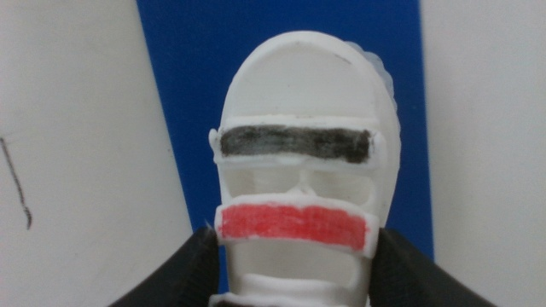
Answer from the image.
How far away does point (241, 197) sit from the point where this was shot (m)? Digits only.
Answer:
0.099
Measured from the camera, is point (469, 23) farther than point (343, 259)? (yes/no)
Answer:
Yes
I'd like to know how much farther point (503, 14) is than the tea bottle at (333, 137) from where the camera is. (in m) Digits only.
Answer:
Not in the image
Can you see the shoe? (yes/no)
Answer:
Yes
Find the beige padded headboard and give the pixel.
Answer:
Not in the image
